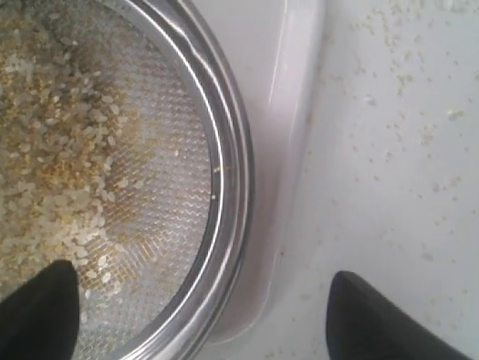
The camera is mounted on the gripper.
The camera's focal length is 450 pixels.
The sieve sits 10.6 cm from the gripper's fingertips.
